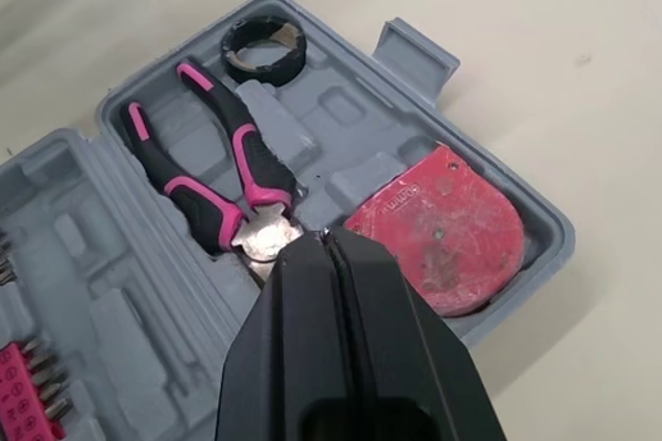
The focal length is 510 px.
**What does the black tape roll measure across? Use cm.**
4.3 cm.

